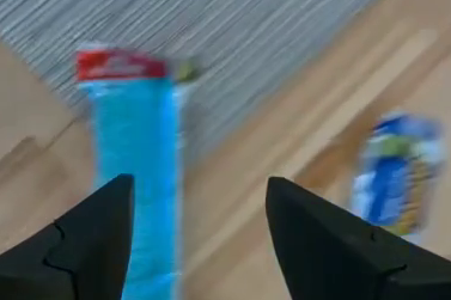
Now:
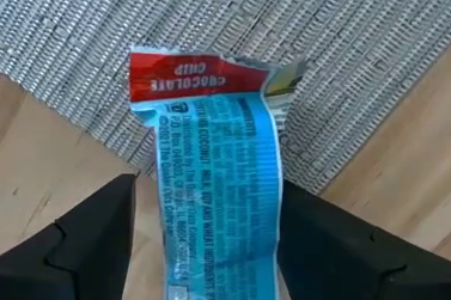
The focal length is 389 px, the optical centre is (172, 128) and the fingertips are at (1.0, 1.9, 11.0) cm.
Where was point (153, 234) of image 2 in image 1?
[77, 171]
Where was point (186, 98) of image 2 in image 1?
[117, 80]
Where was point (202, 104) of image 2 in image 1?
[128, 85]
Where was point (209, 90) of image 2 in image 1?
[133, 75]
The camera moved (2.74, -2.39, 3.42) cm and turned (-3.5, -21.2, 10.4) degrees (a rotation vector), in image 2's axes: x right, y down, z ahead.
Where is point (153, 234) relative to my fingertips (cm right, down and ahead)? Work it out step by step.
In image 1: (77, 171)
Lens distortion: small
Corrected for the turn = (77, 171) rotated by (3.5, 21.2, -10.4) degrees = (229, 149)
Shift in y = 149 - 234 = -85 px
Pixels from centre = 149 - 128 = 21 px
Depth = (focal length * move down - pixels from centre * move ahead) / shift = (389 * (-2.39) - 21 * 3.42) / (-85) = (-929.71 - 71.82) / (-85) = -1001.53 / (-85) = 11.8 cm
Right of the camera = (x - centre x) * depth / focal length = (153 - 172) * 11.8 / 389 = -0.6 cm
Down from the camera = (y - centre y) * depth / focal length = (234 - 128) * 11.8 / 389 = 3.2 cm
From the fingertips = (right, down, depth) - fingertips = (-0.6, 3.2, 11.8) - (1.0, 1.9, 11.0) = (-1.6, 1.3, 0.8) cm
Between the fingers? maybe
